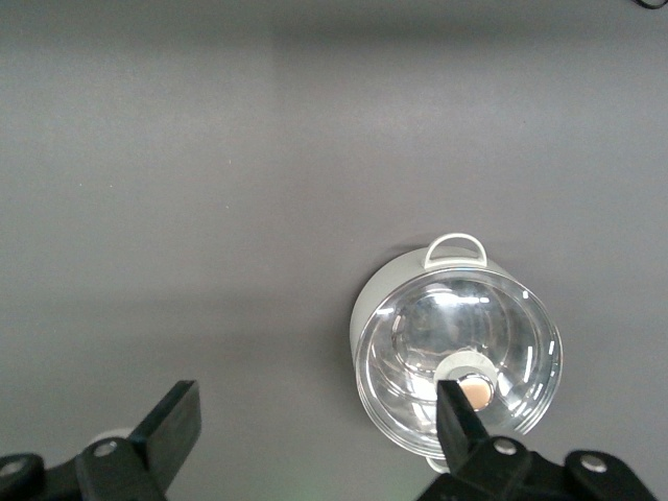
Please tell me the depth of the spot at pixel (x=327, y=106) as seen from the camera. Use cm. The range from the camera to the spot at pixel (x=327, y=106) is 54.1cm.
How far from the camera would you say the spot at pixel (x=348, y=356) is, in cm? Along the camera's viewing axis, the spot at pixel (x=348, y=356) is 60.9cm out.
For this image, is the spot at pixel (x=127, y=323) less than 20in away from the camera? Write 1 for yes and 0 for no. 0
